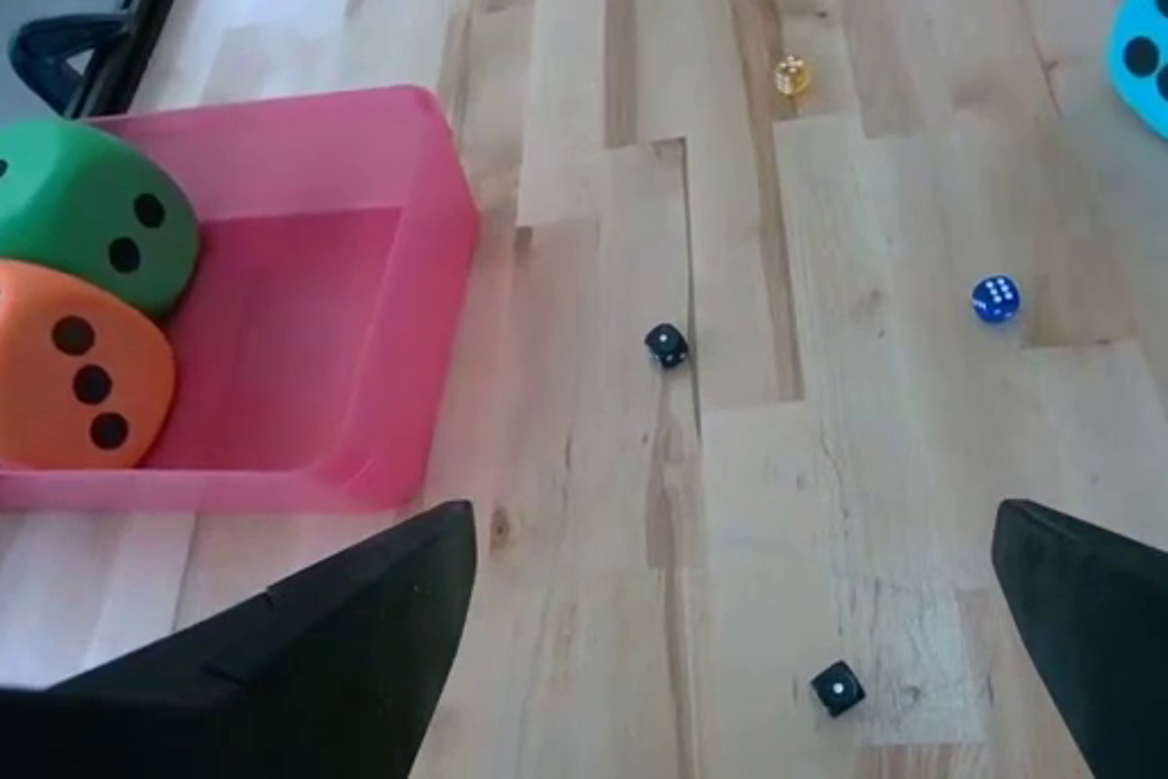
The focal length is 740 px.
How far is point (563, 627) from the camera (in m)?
0.277
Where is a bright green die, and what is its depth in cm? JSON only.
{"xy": [58, 199], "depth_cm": 32.0}
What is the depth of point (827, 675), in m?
0.244
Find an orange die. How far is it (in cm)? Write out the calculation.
Pixel: (58, 365)
Edges: (56, 272), (56, 468)
Apparent size = 468 - 272 = 196 px
True size ~ 8.1 cm
Depth = focal length * true size / apparent size = 740 * 8.1 / 196 = 30.6 cm
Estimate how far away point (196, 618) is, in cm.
30.5
